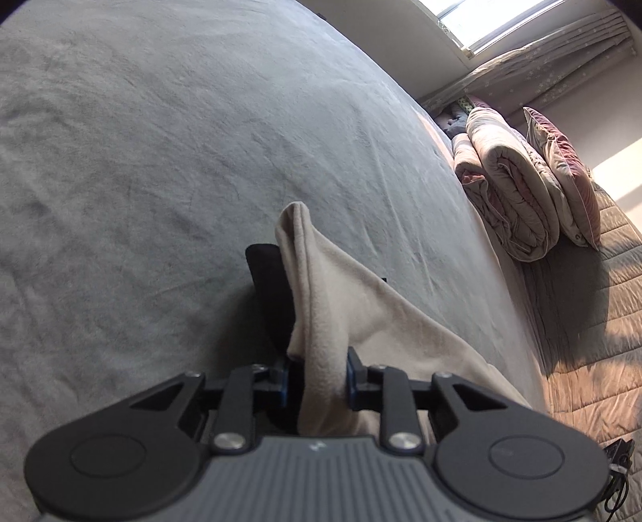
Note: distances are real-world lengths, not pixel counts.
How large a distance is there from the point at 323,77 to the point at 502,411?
65.3 centimetres

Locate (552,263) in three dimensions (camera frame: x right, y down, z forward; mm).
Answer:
(1004, -84, 980)

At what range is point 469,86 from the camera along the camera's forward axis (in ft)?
5.374

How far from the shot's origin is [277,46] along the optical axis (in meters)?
0.457

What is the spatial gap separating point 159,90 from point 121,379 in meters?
0.264

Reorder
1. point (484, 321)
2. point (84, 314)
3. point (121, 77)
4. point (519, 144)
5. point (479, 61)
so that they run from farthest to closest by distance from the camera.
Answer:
point (479, 61) → point (519, 144) → point (484, 321) → point (121, 77) → point (84, 314)

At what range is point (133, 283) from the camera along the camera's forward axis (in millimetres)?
156

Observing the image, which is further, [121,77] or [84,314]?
[121,77]

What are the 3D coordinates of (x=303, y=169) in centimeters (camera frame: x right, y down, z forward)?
(-1.3, -12.7, 31.8)

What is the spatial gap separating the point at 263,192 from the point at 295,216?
0.371 feet

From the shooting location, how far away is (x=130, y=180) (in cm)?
17.6

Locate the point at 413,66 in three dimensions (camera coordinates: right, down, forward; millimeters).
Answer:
(755, -1673, 1793)

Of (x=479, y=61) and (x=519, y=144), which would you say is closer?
(x=519, y=144)

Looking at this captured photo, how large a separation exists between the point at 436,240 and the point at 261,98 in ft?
1.214

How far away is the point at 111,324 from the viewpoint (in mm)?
138

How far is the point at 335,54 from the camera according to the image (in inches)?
27.48

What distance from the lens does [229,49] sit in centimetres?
33.7

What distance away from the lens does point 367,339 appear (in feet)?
0.666

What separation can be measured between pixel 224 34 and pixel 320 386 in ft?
1.735

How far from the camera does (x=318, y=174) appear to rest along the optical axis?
1.090ft

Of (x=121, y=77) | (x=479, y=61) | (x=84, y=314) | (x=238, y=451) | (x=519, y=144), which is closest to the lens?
(x=238, y=451)

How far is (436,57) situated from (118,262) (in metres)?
2.528

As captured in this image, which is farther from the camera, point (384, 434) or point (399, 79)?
point (399, 79)
